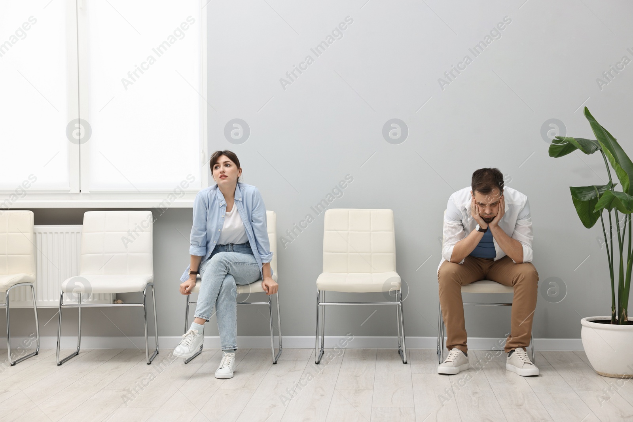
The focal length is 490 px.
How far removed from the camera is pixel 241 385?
7.58ft

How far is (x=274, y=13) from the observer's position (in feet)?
9.89

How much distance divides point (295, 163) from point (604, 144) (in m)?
1.66

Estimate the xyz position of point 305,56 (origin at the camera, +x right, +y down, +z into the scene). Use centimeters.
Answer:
(-7, -95, 301)

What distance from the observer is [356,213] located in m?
2.94

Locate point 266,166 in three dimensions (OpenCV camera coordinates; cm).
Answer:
(-31, -28, 304)

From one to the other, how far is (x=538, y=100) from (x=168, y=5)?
236cm

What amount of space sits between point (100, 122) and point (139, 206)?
623 mm

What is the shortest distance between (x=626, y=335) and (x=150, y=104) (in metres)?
2.95

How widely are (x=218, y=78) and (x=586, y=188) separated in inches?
85.7

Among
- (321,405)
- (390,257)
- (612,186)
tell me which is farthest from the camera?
(390,257)

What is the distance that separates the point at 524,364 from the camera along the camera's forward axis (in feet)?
7.90

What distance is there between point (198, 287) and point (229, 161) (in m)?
0.69

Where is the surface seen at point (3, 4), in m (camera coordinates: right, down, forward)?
(-2.02, -1.33, 3.15)

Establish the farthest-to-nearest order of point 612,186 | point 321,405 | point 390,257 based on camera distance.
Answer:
point 390,257, point 612,186, point 321,405

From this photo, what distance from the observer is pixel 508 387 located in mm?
2229

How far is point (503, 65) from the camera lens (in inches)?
115

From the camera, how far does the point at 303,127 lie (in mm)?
3021

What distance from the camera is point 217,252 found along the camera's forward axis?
2.69 metres

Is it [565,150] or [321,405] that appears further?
[565,150]

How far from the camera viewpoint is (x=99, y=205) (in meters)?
3.01

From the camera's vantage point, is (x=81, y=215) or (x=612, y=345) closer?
(x=612, y=345)

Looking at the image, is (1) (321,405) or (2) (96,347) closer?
(1) (321,405)
